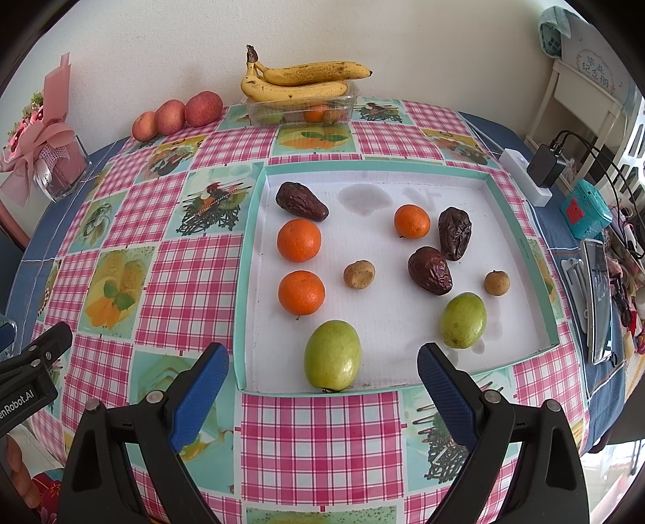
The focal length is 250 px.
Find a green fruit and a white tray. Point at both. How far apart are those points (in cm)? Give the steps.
Green fruit: at (332, 353), depth: about 15.6 cm
White tray: at (395, 315), depth: about 20.1 cm
Difference across the image: about 5.8 cm
Depth difference = 20.1 - 15.6 = 4.5 cm
Straight-line distance = sqrt(difference across the image^2 + depth difference^2) = sqrt(5.8^2 + 4.5^2) = 7.3 cm
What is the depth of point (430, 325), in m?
0.196
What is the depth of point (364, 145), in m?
0.309
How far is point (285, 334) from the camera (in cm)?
19.6
